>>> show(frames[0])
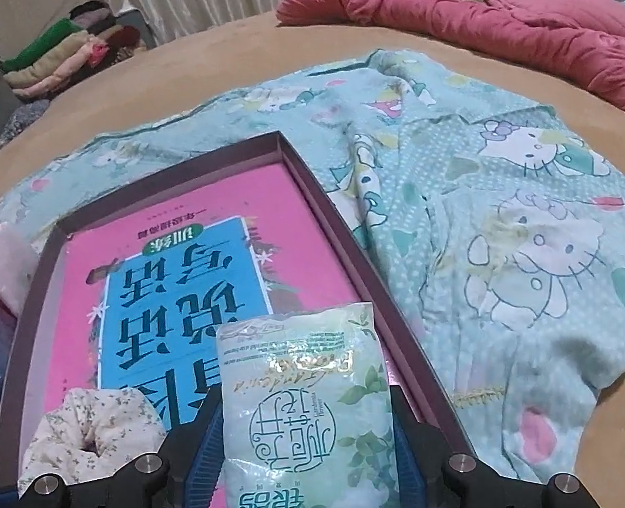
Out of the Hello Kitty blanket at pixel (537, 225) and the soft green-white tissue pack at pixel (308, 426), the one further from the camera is the Hello Kitty blanket.
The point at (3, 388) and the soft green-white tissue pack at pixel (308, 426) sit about 19.8 cm from each other.
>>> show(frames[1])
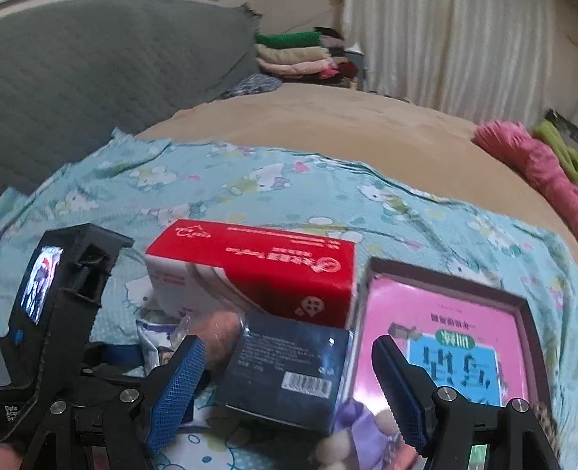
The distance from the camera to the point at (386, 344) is 10.1 cm.
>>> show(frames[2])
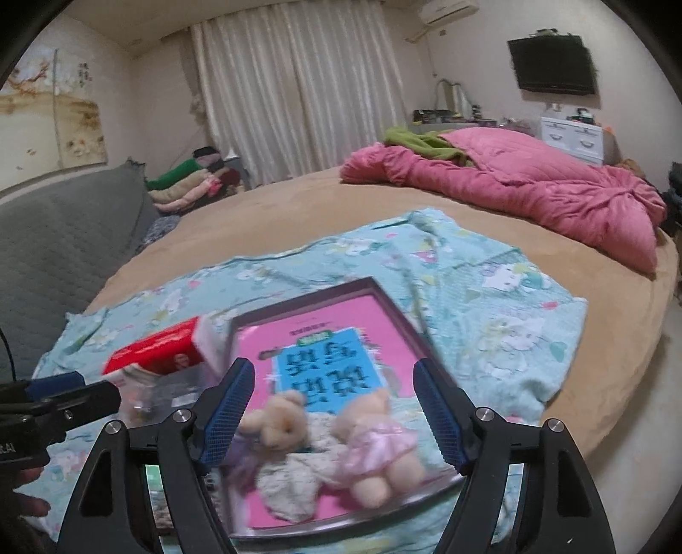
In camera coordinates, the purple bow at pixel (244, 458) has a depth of 17.4 cm.
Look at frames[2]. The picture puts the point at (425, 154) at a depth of 88.9 cm.
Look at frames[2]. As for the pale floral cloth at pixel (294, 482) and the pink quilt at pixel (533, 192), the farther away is the pink quilt.
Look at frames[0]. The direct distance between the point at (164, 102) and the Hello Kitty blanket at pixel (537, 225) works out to 61.8 cm.
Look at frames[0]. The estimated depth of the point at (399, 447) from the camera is 8.6 cm.
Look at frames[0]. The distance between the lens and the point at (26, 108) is 115.7 cm.
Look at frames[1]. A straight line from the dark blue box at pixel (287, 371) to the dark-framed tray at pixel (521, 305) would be 30.8 cm long.
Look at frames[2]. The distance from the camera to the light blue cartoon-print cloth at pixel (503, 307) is 30.8 cm.
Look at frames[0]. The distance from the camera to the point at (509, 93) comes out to 33.7 cm.
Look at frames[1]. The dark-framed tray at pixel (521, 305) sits 24.2 cm from the camera.
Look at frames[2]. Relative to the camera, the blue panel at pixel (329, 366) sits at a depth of 30.0 cm.
